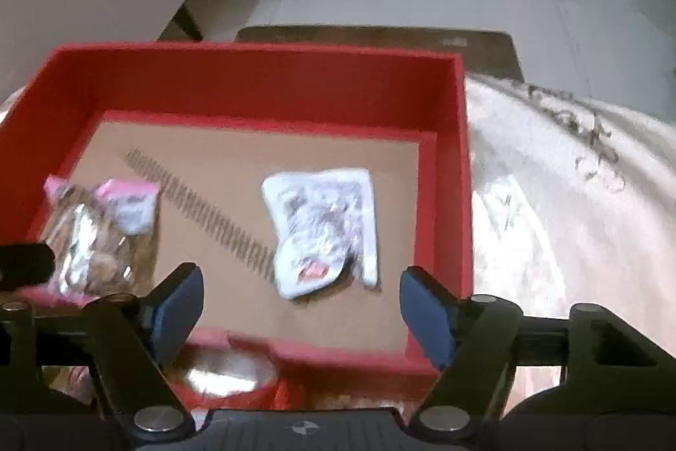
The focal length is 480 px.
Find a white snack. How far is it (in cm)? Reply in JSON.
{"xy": [322, 215], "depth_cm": 27.2}
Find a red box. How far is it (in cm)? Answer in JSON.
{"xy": [364, 92], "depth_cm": 30.7}
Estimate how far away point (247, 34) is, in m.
0.48
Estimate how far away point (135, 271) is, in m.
0.26
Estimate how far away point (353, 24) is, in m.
0.88
